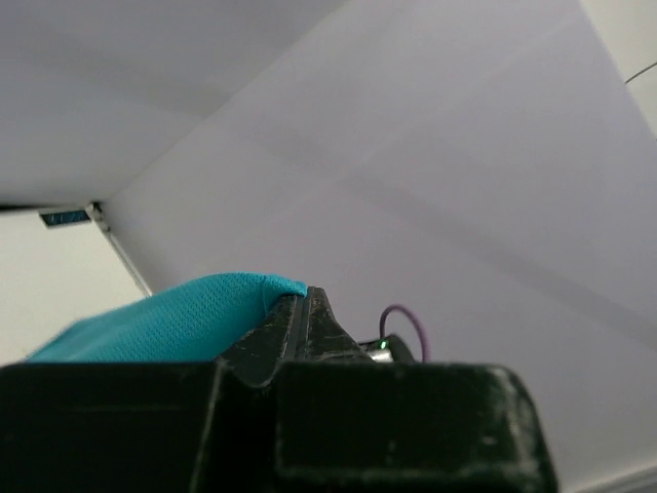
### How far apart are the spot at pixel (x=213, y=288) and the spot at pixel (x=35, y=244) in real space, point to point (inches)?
28.2

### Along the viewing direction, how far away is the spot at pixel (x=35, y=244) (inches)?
27.6

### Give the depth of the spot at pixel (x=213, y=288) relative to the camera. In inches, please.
6.0

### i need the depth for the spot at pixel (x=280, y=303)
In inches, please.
4.8

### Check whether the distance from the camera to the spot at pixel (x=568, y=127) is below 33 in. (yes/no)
Yes.

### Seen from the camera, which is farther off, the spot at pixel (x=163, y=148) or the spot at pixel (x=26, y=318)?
spot at pixel (x=163, y=148)

